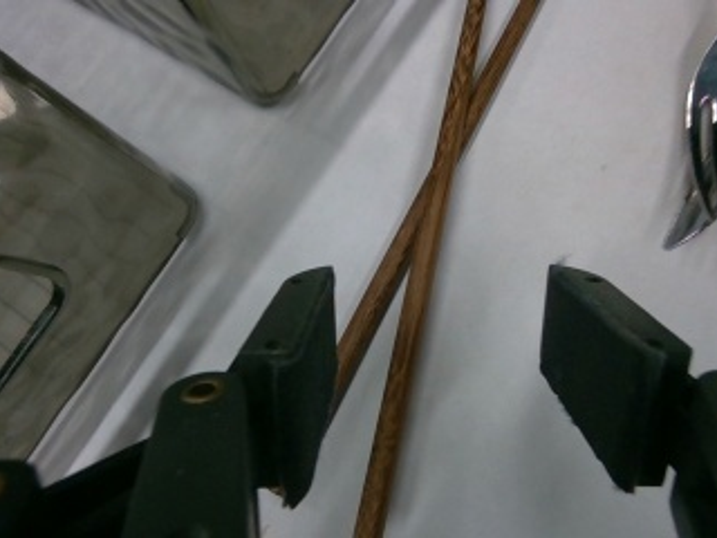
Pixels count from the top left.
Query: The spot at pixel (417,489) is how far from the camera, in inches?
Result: 5.2 inches.
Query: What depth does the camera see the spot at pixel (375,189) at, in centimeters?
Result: 15.0 centimeters.
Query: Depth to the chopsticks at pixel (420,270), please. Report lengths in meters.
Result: 0.142 meters.
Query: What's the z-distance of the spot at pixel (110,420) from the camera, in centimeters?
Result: 15.1 centimeters.
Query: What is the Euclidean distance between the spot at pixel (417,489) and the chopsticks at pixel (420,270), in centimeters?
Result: 6.1 centimeters.
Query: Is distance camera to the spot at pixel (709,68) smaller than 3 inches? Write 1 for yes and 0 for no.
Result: 0
